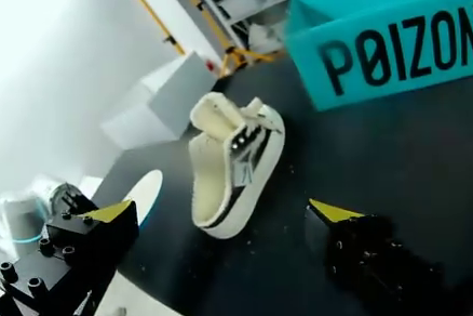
Question: Can the hand, opened 10 centimetres, get around the shoe @ (239, 144)? True or false?
Answer: False

Question: What would the shoe @ (239, 144) measure tip to tip? Roughly is fine. Reply in plain English.
Answer: Roughly 20 centimetres.

Question: Estimate the camera's range to the teal shoebox. Roughly is fine. Reply in plain English.
Answer: Its depth is about 24 centimetres.

Question: Judging from the image, how far is the teal shoebox @ (390, 29) from the shoe @ (239, 144)? Roughly is fine. Reply in plain English.
Answer: Best guess: 28 centimetres.

Question: Could you estimate how far the shoe @ (239, 144) is from the camera? Roughly is fine. Reply in plain English.
Answer: The camera is 33 centimetres from the shoe @ (239, 144).

